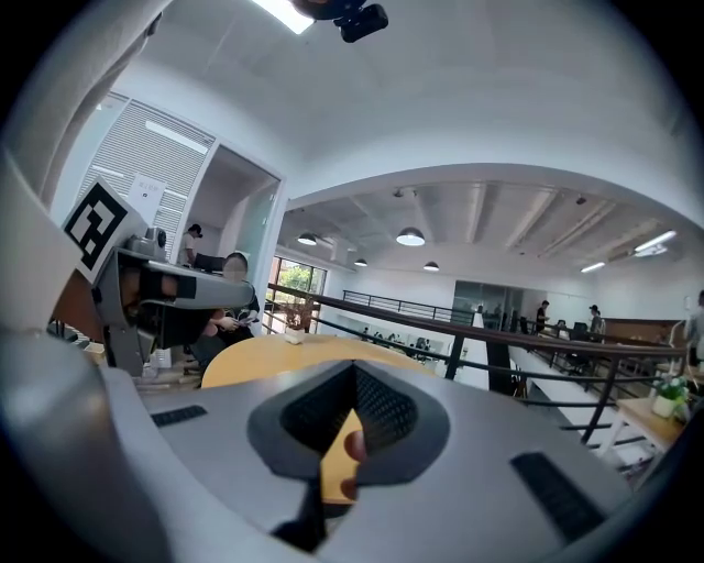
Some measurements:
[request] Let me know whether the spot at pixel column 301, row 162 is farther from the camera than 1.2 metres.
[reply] yes
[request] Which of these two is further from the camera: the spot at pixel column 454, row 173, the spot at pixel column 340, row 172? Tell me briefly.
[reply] The spot at pixel column 340, row 172 is more distant.
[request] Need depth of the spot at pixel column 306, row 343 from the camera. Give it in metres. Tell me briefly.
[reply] Close to 0.80 metres.
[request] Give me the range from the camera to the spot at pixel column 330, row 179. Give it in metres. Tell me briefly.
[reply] Roughly 1.63 metres.
